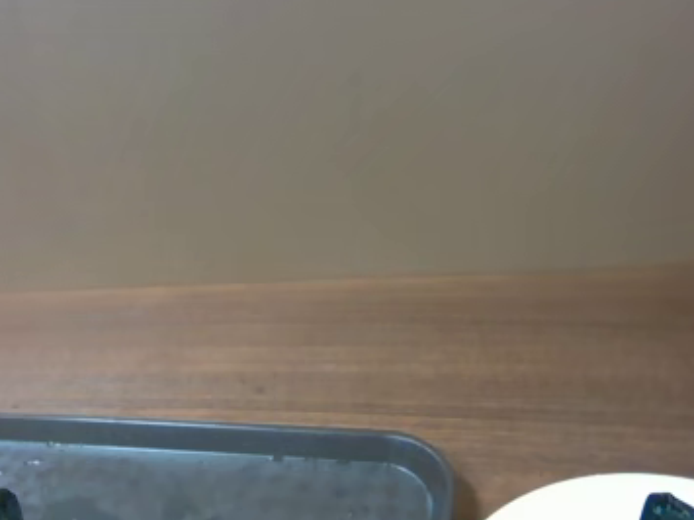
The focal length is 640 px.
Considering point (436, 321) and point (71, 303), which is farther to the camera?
point (71, 303)

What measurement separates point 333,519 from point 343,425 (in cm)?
8.9

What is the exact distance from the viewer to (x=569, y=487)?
0.303 meters

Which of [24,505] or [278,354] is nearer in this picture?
[24,505]

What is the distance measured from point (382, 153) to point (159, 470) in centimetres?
33.9

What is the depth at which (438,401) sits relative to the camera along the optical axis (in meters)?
0.431

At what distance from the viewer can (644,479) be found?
300 millimetres

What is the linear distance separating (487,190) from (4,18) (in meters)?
0.492

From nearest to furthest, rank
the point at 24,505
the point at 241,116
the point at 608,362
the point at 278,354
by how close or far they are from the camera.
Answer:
the point at 24,505, the point at 608,362, the point at 278,354, the point at 241,116

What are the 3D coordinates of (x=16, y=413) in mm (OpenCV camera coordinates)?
(-263, 122, 491)

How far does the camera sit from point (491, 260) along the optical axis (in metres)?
0.612

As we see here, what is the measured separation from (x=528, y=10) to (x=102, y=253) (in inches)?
19.51

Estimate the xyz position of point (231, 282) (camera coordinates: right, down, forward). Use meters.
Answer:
(-0.124, 0.025, 0.680)

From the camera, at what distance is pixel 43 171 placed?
67.4 cm

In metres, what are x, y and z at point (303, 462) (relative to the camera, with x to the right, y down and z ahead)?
(-0.027, 0.125, 0.386)

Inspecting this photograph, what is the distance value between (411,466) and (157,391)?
227mm

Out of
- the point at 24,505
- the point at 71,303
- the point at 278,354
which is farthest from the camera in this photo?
the point at 71,303

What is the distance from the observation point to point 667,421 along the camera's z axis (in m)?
0.381

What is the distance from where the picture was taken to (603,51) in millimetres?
521

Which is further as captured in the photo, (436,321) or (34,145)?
(34,145)

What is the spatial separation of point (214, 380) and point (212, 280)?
8.16 inches

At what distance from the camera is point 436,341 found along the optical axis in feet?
1.669

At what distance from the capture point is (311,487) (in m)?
0.364
